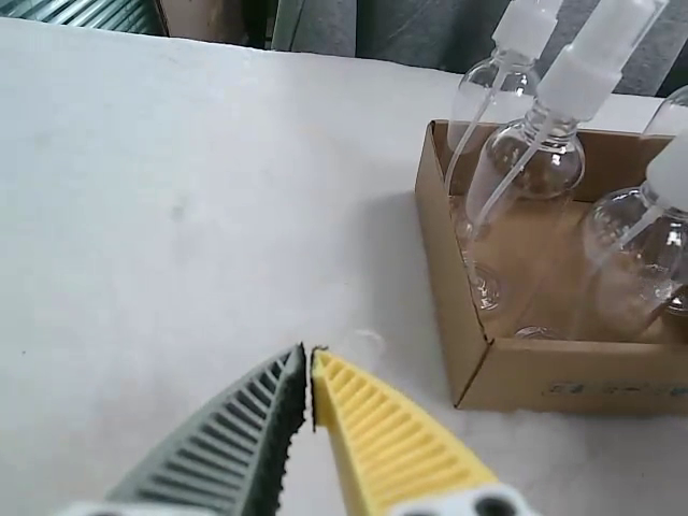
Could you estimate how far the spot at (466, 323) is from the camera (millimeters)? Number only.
192
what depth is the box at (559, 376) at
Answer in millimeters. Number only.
190
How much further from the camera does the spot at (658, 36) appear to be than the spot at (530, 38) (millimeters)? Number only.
210
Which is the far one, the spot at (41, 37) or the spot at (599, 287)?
spot at (41, 37)
